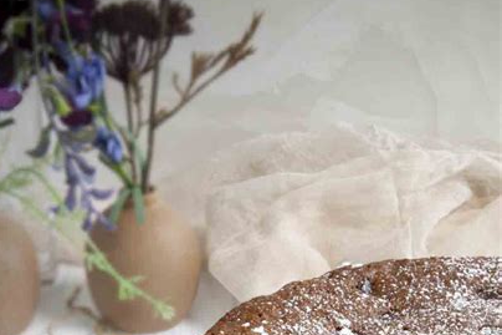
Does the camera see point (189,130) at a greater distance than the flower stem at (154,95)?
Yes.
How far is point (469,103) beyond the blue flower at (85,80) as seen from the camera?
143 mm.
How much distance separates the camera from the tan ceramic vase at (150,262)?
896 mm.
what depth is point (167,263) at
900 mm.
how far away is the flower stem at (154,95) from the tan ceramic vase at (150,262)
105 mm.
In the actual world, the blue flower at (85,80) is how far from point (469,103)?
300 mm.
